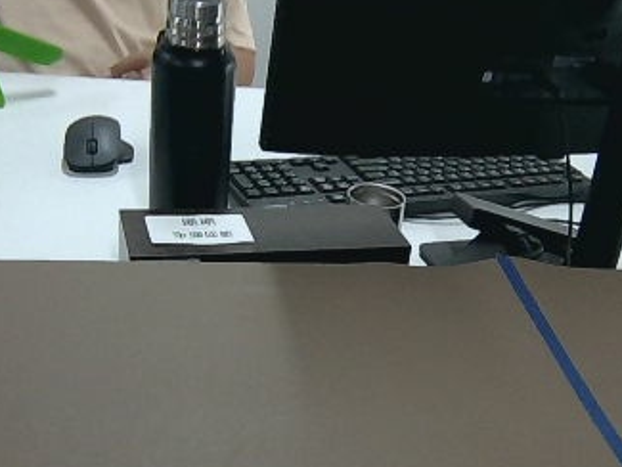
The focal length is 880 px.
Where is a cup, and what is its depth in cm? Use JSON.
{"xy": [366, 190], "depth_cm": 86.1}
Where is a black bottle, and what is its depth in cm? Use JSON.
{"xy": [192, 60], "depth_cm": 71.2}
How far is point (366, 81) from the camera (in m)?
0.675
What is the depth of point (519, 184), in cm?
99.0
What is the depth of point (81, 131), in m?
0.934
